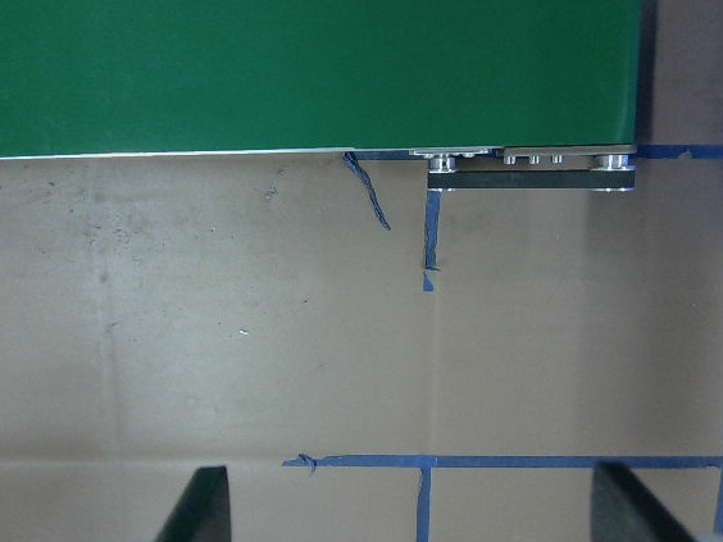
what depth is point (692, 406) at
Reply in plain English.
Roughly 45.8 centimeters.
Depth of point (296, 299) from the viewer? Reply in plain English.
It's about 44.8 centimeters away.
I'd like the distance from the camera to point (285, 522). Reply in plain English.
I'd estimate 48.5 centimeters.
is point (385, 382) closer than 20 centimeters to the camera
Nope
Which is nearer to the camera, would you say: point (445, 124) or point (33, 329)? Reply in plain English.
Point (445, 124), by the look of it.
